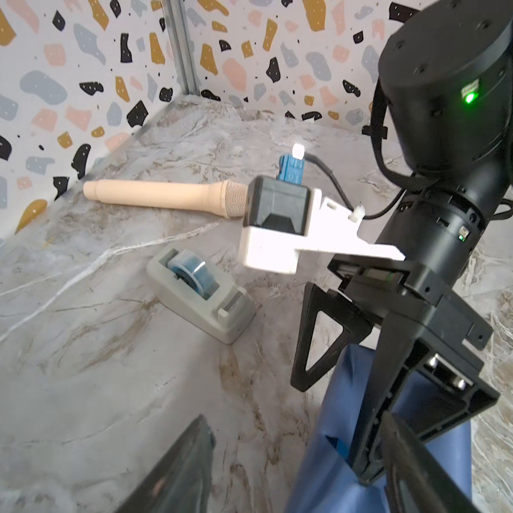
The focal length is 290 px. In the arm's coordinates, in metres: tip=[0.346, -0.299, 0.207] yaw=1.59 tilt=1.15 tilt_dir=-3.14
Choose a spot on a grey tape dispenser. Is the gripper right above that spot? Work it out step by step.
Grey tape dispenser: pixel (204, 295)
Going straight down, the gripper lands at: (286, 491)
Gap right in the picture ≈ -0.090 m
Gap up in the picture ≈ 0.155 m
Picture right, in the arm's axes = (cos(yaw), sin(yaw)) = (cos(1.59), sin(1.59)) = (-0.019, 1.000)
Picture up, in the arm's axes = (-sin(yaw), cos(yaw)) = (-1.000, -0.019)
Move = gap right × picture right + gap up × picture up = -0.090 × (-0.019, 1.000) + 0.155 × (-1.000, -0.019) = (-0.153, -0.093) m
Target = tip + move = (0.346, -0.299) + (-0.153, -0.093) = (0.193, -0.392) m
Distance to move = √((-0.153)² + (-0.093)²) = 0.179 m
Lined up (within 0.02 m)? 0.179 ≥ 0.02, so no
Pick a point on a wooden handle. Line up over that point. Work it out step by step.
Wooden handle: pixel (159, 198)
Going straight down, the gripper lands at: (286, 491)
Gap right in the picture ≈ -0.183 m
Gap up in the picture ≈ 0.312 m
Picture right, in the arm's axes = (cos(yaw), sin(yaw)) = (cos(1.59), sin(1.59)) = (-0.019, 1.000)
Picture up, in the arm's axes = (-sin(yaw), cos(yaw)) = (-1.000, -0.019)
Move = gap right × picture right + gap up × picture up = -0.183 × (-0.019, 1.000) + 0.312 × (-1.000, -0.019) = (-0.309, -0.189) m
Target = tip + move = (0.346, -0.299) + (-0.309, -0.189) = (0.037, -0.488) m
Distance to move = √((-0.309)² + (-0.189)²) = 0.362 m
Lined up before the move (within 0.02 m)? 0.362 ≥ 0.02, so no
